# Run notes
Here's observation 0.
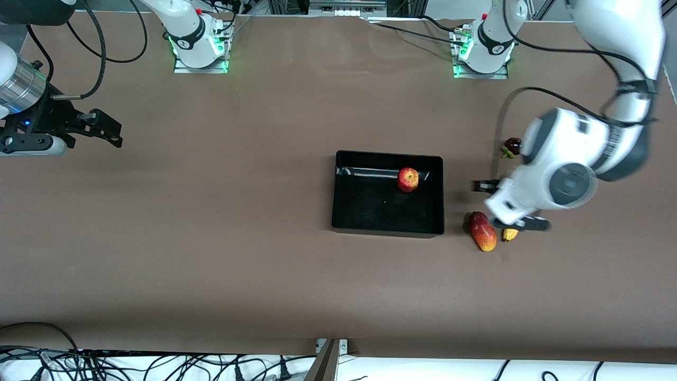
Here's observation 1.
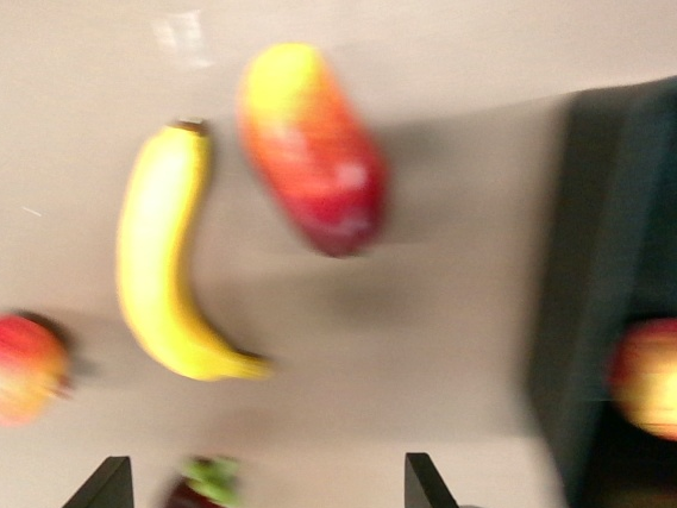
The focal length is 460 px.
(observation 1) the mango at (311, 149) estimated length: 0.12 m.
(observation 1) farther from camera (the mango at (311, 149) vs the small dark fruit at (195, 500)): The small dark fruit.
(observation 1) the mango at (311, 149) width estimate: 0.06 m.
